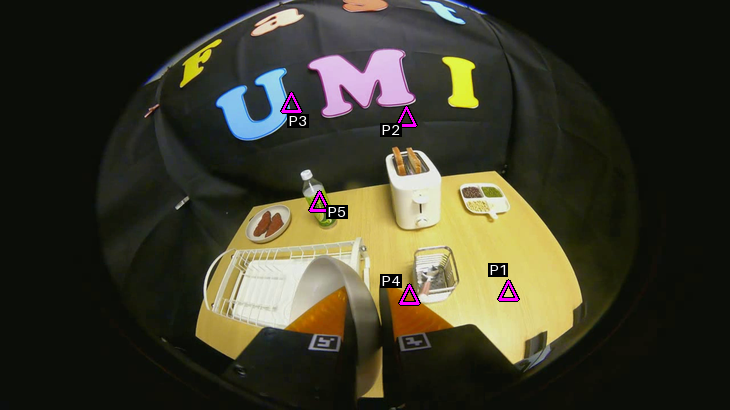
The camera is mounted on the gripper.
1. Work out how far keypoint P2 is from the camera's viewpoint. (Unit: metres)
0.591
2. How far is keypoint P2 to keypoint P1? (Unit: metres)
0.690
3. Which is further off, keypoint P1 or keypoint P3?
keypoint P3
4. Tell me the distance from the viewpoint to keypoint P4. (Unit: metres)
0.342
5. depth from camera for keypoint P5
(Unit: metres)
0.480
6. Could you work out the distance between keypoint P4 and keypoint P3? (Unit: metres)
0.736
